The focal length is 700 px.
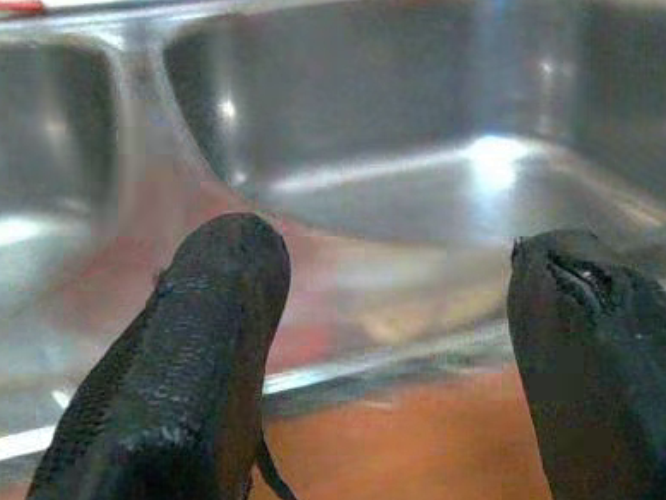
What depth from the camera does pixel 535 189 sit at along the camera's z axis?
1.776ft

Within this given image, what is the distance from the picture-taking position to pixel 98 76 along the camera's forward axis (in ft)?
1.359

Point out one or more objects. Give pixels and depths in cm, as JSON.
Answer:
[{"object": "double steel sink", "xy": [475, 139], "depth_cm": 57.0}]

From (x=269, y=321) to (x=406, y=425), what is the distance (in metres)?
0.039

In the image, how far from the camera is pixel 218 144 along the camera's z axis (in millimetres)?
479

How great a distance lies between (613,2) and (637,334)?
1.604 feet

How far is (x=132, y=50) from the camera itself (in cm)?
40.3

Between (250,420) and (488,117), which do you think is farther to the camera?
(488,117)

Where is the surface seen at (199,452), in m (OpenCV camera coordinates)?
(-0.012, 0.017, 0.061)

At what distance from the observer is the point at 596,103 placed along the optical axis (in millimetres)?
524

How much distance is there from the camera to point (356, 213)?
1.690ft

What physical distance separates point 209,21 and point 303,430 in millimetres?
402

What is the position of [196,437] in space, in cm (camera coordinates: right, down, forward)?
(-1.2, 1.6, 6.1)

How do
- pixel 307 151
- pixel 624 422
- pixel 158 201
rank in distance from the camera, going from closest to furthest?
pixel 624 422 → pixel 158 201 → pixel 307 151

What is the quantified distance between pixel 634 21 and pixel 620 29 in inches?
0.50

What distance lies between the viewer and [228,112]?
0.483 m

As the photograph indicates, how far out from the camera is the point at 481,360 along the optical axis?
0.442 ft
